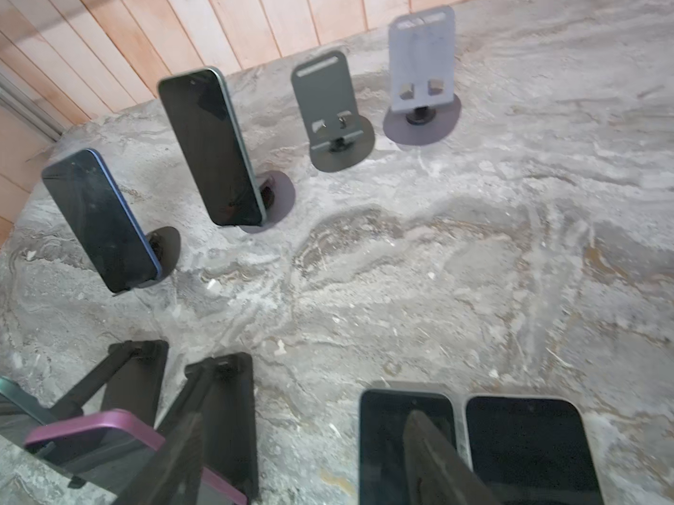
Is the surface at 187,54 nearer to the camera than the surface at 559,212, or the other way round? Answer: The surface at 559,212.
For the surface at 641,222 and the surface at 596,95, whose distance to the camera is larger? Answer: The surface at 596,95.
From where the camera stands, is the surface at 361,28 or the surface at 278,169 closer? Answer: The surface at 278,169.
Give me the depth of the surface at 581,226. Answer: Approx. 28.7 centimeters.
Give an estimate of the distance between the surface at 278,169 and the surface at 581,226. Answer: Approx. 31.6 centimeters.
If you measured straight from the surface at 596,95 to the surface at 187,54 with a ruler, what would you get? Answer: Approx. 58.1 centimeters.
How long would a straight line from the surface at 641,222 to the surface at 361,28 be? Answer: Approx. 41.7 centimeters.
